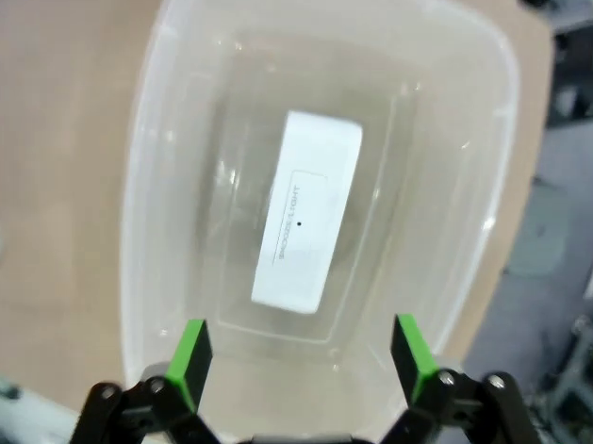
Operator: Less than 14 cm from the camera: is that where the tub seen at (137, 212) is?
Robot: no
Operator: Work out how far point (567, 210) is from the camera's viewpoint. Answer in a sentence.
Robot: The estimated depth of point (567, 210) from the camera is 83.4 cm.
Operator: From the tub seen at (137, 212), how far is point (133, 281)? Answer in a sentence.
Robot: Point (133, 281) lies at a distance from the tub seen at (137, 212) of about 4.6 cm.
